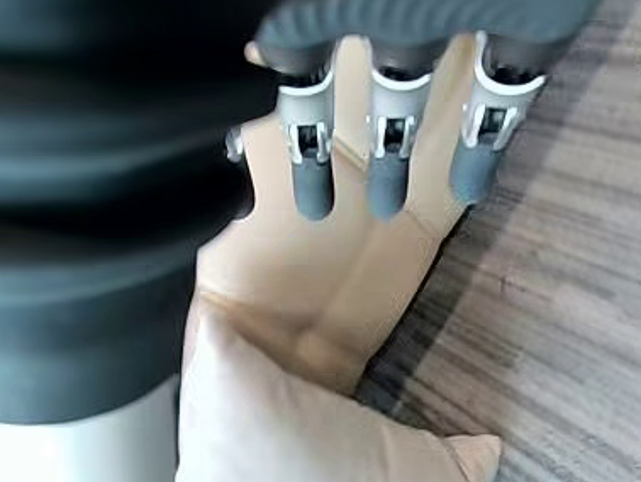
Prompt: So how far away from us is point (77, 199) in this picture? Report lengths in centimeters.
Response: Approx. 5.1 cm

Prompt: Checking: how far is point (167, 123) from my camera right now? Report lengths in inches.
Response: Approx. 2.1 in

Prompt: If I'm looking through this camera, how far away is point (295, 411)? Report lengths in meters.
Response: Approx. 0.463 m

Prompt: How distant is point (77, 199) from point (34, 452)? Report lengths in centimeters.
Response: Approx. 3.3 cm

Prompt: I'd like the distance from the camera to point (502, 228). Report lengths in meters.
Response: Approx. 0.750 m

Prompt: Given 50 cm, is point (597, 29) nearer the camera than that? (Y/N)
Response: N

